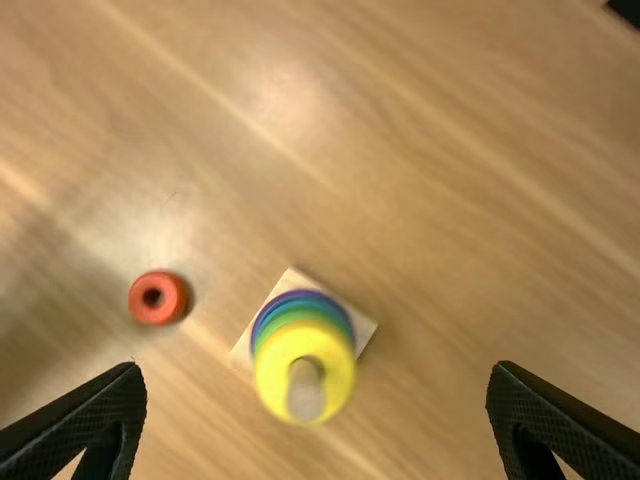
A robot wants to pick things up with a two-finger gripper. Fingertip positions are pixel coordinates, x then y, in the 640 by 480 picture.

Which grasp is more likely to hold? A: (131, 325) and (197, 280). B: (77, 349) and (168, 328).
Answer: A

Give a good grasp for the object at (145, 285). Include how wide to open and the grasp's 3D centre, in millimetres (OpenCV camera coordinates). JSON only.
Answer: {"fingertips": [[158, 258], [165, 338]], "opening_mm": 64, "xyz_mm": [-122, 45, 311]}

